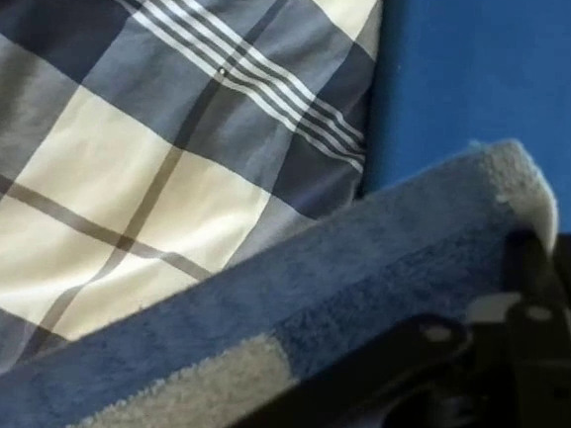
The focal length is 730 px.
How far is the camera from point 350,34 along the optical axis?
23.02 inches

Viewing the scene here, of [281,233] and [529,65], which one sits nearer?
[281,233]

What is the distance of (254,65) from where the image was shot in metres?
0.545

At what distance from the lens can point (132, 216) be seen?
19.75 inches

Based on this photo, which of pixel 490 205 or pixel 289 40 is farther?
pixel 289 40

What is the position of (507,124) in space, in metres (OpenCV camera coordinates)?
(0.210, -0.086, 0.664)

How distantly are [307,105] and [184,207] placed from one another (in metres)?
0.128

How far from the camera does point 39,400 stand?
14.9 cm

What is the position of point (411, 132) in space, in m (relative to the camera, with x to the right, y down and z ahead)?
(0.106, -0.069, 0.604)

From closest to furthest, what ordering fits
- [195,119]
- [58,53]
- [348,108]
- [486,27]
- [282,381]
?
[282,381], [58,53], [195,119], [348,108], [486,27]

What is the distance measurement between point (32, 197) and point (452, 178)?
36.5cm

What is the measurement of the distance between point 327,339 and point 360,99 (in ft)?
1.537

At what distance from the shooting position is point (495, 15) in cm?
65.1

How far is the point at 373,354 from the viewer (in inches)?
4.47

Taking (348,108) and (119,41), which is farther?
(348,108)

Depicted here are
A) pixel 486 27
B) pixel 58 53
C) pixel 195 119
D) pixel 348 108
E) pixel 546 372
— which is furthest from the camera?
pixel 486 27

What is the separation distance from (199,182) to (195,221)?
2.8 cm

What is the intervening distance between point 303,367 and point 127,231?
1.204 ft

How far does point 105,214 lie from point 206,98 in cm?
10.6

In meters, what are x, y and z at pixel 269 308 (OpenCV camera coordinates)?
(-0.003, 0.019, 0.153)

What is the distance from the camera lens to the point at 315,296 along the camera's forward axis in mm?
153

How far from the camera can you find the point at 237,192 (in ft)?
1.752

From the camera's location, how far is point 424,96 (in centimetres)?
60.9
